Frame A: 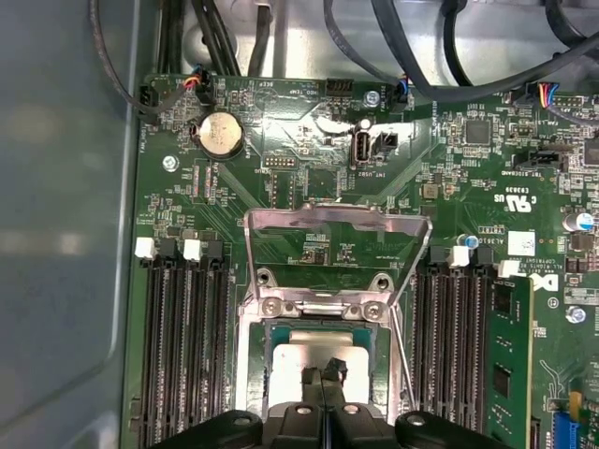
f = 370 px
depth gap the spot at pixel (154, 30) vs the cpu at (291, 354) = 25 mm
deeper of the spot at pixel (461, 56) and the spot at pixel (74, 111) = the spot at pixel (461, 56)
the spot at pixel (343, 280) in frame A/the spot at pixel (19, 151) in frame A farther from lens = the spot at pixel (343, 280) in frame A
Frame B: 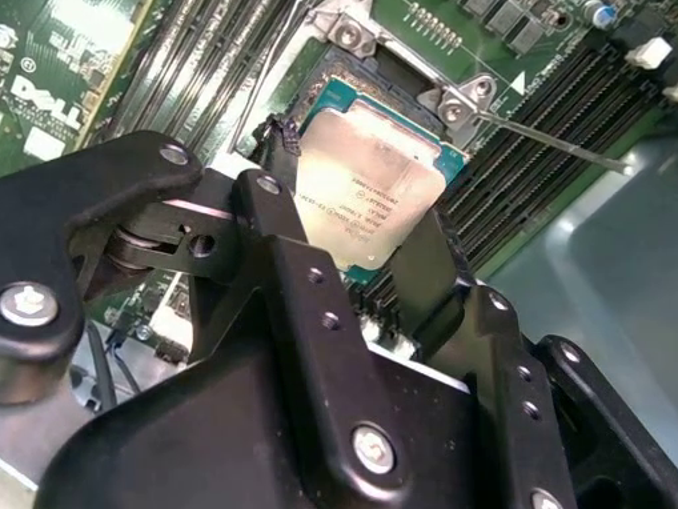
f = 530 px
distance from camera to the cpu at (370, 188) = 151 mm
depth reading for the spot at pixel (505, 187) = 212 mm
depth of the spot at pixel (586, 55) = 180 mm
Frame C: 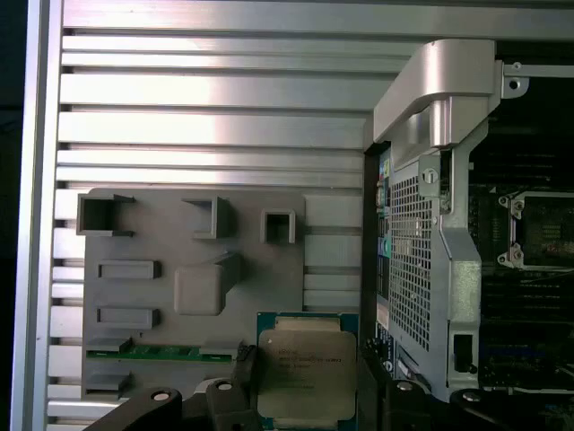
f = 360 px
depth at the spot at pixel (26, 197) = 360 mm
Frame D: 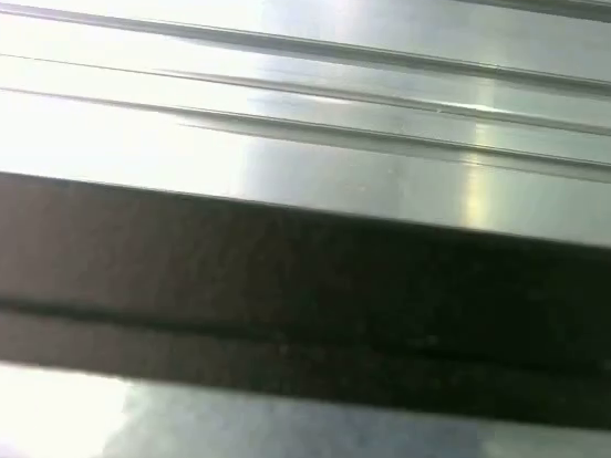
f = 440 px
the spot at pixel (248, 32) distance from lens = 203 mm
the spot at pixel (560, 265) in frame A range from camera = 176 mm
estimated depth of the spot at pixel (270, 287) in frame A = 172 mm
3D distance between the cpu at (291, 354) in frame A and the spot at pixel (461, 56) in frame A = 174 mm
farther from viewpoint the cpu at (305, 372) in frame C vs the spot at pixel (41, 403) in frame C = the spot at pixel (41, 403) in frame C
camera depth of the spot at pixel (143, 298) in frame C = 350 mm
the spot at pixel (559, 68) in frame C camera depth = 188 mm
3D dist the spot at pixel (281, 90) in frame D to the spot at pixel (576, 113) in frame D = 142 mm
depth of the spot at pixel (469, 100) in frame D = 208 mm
